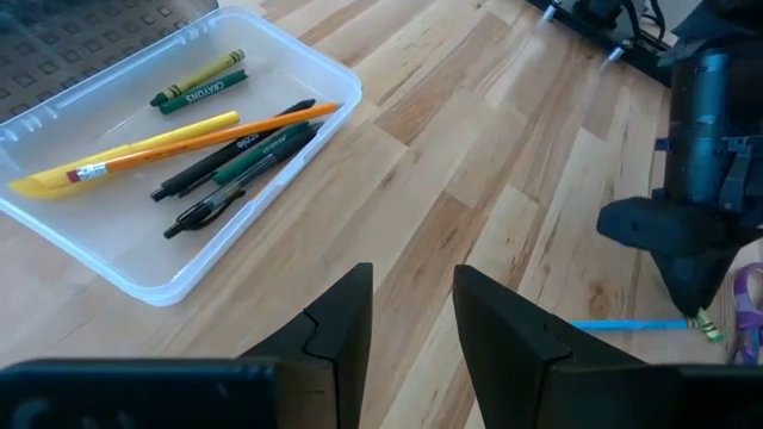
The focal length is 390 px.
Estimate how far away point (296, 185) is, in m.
0.286
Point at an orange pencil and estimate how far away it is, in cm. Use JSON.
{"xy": [91, 172], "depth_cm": 23.2}
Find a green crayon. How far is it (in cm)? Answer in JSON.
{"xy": [192, 81], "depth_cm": 29.8}
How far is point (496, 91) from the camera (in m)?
0.424
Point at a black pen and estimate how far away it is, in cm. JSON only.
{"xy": [208, 209], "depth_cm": 24.9}
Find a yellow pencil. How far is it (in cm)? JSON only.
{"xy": [45, 185], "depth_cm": 22.5}
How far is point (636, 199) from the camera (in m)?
0.286
